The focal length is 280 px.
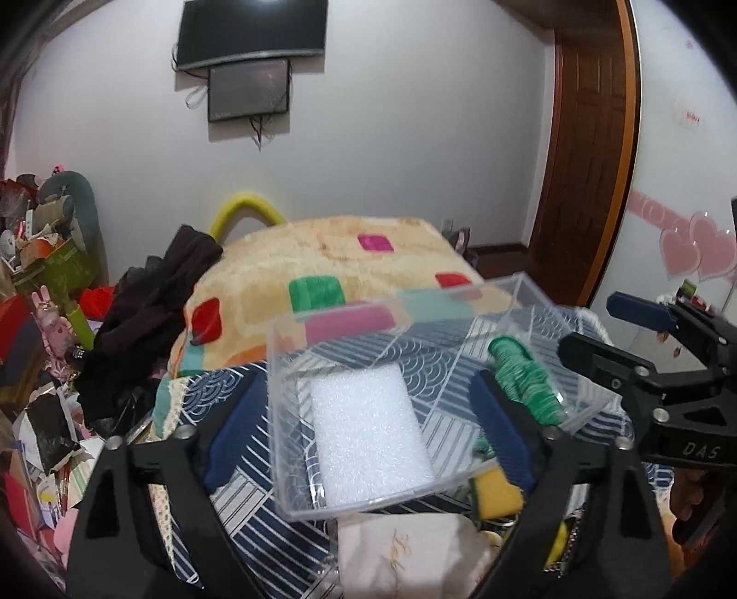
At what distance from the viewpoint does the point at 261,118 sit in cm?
110.9

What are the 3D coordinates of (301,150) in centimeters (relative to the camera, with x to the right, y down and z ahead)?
(-34.8, -74.9, 128.0)

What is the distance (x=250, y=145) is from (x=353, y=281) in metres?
1.091

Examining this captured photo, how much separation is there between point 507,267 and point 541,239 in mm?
434

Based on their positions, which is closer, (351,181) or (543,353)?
(543,353)

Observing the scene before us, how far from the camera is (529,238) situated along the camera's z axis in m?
2.131

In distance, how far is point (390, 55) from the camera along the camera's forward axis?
1.108 m

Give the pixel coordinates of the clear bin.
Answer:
(530, 286)

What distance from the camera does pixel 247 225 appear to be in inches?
54.35

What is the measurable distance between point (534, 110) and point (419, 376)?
2.303 meters

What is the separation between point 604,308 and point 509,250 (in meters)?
1.255

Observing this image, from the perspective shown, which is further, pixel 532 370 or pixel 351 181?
pixel 351 181

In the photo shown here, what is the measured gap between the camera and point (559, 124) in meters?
1.474

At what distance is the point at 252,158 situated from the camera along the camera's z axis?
3.975ft

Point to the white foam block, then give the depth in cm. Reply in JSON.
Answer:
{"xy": [371, 436], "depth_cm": 19.2}

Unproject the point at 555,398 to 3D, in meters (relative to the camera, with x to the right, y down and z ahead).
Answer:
(0.136, 0.074, 0.165)

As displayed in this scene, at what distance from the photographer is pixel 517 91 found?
1.413 metres

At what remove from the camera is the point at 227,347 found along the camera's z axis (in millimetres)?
469

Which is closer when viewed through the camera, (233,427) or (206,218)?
(233,427)
